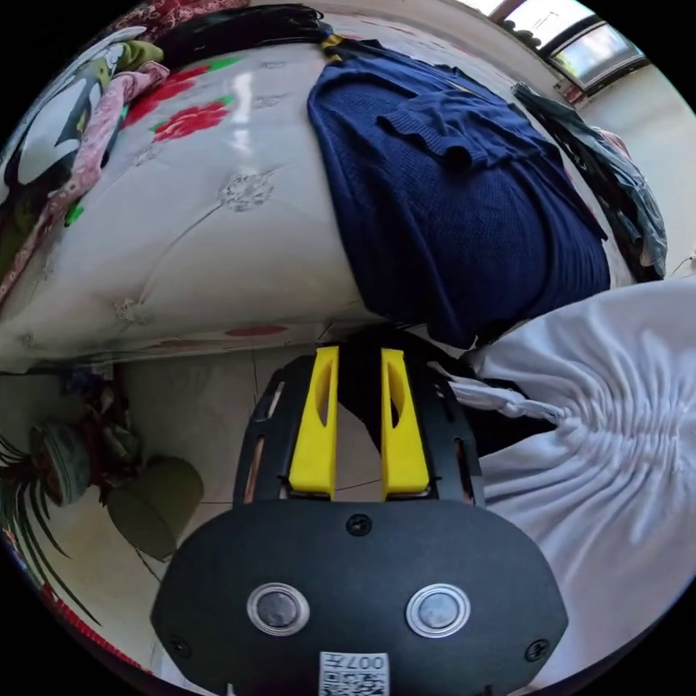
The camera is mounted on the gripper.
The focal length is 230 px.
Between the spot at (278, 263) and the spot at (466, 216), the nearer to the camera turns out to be the spot at (278, 263).
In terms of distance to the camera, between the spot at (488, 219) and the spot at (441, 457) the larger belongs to the spot at (488, 219).
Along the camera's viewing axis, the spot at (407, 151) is 6.2 inches out.
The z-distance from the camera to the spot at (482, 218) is 6.7 inches.
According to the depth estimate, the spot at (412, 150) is 6.2 inches from the camera.
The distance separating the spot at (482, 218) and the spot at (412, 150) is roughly 3.6 inches.
